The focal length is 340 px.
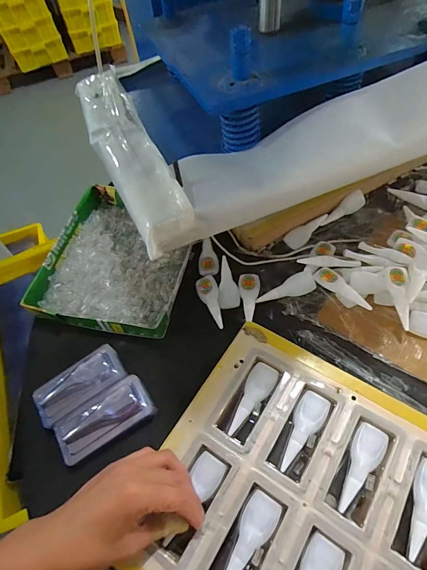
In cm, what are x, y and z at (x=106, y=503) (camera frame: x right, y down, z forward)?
(-8.3, 16.9, 26.5)

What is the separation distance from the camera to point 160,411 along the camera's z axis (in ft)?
1.352

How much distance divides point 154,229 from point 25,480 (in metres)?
0.484

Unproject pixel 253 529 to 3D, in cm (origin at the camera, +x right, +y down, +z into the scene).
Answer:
(3.7, 22.7, 31.8)

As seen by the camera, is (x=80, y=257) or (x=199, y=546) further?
(x=80, y=257)

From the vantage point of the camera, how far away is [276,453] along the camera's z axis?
0.350 meters

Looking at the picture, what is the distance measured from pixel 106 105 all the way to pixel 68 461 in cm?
47.6

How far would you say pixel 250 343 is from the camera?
414 mm

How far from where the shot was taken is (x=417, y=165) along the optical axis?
61.1cm

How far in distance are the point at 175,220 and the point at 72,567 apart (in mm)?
311

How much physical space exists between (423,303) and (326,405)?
0.654 feet

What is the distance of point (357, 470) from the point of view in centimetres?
33.9

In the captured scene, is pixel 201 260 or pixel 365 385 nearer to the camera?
pixel 365 385

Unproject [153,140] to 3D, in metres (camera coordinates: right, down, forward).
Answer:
(-0.074, -0.179, 0.425)

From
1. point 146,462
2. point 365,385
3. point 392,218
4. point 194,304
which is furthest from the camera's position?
point 392,218

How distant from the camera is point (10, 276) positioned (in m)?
0.823

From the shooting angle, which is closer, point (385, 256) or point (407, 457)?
point (407, 457)

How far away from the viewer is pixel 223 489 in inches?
13.14

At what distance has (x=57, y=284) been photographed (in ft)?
1.682

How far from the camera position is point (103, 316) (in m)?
0.474

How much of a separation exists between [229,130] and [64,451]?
416 mm

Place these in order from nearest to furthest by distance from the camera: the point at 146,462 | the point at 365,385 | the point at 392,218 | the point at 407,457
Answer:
the point at 146,462 → the point at 407,457 → the point at 365,385 → the point at 392,218

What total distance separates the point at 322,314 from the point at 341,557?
262 mm
